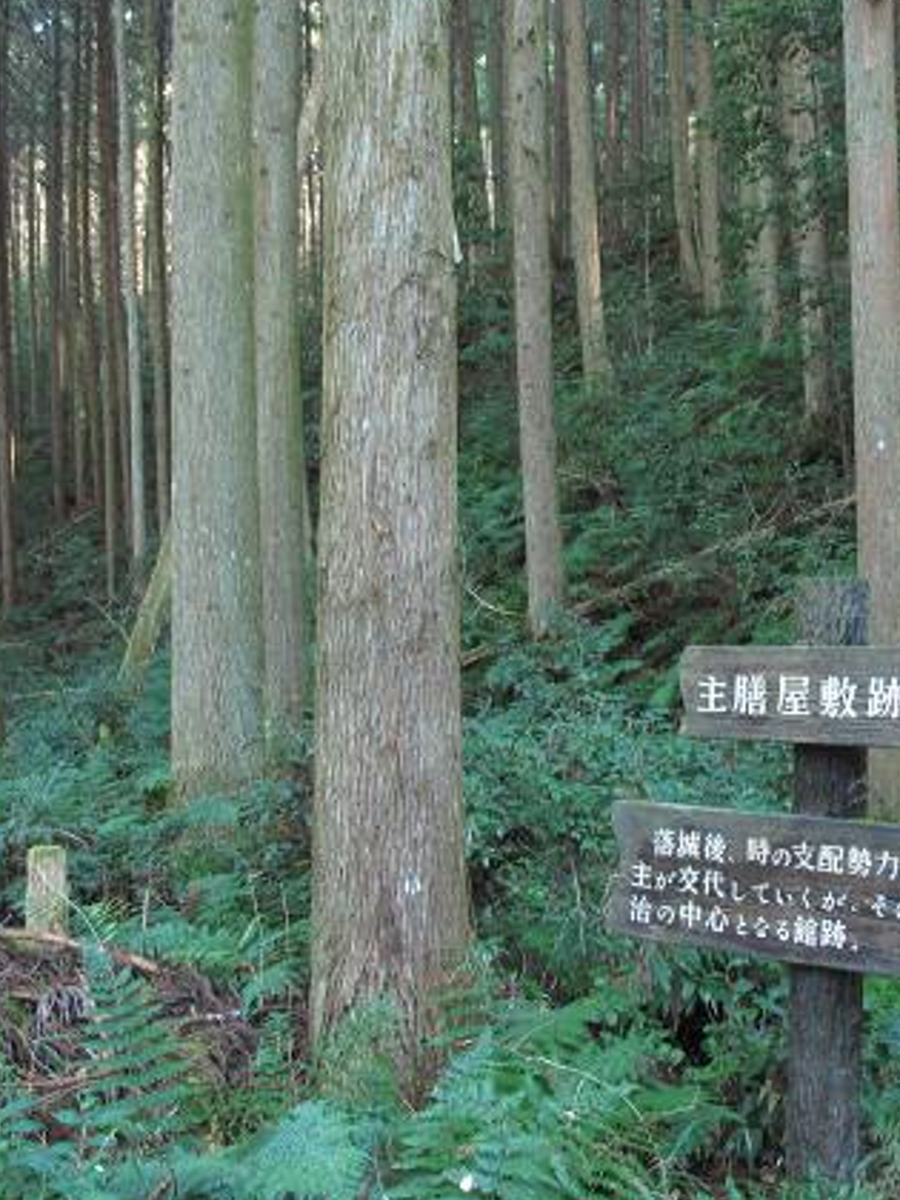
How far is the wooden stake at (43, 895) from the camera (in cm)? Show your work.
Edge pixels: (48, 844), (45, 935)
Real span ≈ 38.4 cm
Apparent span = √((48 − 45)² + (935 − 844)²) = 91 px
Focal length ≈ 1420 px
Distance = focal length × real span / apparent span = 1420 × 38.4 / 91 = 599.2 cm
